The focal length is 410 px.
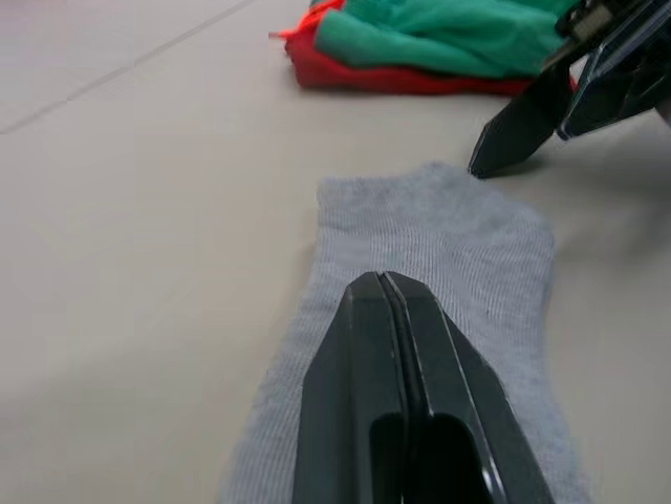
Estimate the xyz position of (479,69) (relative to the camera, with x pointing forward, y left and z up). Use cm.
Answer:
(28.6, -10.1, 12.8)

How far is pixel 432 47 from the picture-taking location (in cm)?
28.5

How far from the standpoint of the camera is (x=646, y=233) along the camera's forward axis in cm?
18.3

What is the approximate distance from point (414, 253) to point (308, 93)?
0.192 m

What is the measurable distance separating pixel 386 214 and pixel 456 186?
0.038 m

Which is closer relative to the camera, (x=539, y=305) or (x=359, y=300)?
(x=359, y=300)

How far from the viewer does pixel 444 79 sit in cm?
29.0

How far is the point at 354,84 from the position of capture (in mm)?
289

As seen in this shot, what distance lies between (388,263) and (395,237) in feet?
0.042

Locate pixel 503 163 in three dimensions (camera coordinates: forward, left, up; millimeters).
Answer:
(209, -86, 45)

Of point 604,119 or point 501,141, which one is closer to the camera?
point 604,119

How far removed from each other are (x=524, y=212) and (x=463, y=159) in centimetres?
7.2

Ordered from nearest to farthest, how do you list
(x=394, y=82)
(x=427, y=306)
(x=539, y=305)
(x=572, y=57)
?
(x=427, y=306), (x=539, y=305), (x=572, y=57), (x=394, y=82)

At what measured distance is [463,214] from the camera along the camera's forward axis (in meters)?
0.156

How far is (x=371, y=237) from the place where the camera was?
0.140m

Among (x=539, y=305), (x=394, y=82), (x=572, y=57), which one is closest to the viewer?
(x=539, y=305)

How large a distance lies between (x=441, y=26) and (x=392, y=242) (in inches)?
8.73

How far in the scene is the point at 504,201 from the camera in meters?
0.169

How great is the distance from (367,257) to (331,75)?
0.200 m

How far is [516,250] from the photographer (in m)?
0.142

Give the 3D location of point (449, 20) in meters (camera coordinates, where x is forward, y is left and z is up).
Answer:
(0.284, -0.080, 0.162)

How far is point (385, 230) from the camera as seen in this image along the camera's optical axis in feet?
0.471

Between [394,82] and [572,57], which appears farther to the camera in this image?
[394,82]
